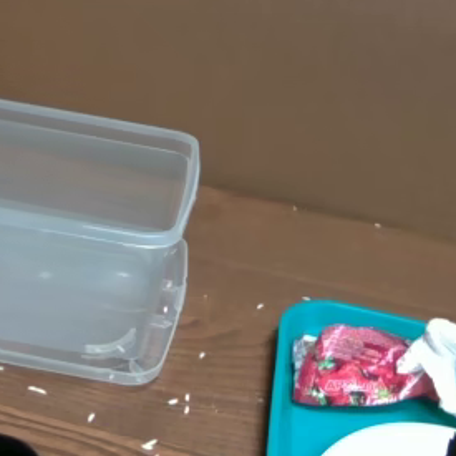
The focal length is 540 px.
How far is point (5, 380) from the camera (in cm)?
32.2
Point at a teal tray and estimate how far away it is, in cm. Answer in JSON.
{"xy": [309, 428], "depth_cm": 32.3}
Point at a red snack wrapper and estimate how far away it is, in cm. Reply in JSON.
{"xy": [345, 375], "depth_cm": 34.2}
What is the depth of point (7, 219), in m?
0.28
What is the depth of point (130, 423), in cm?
30.8
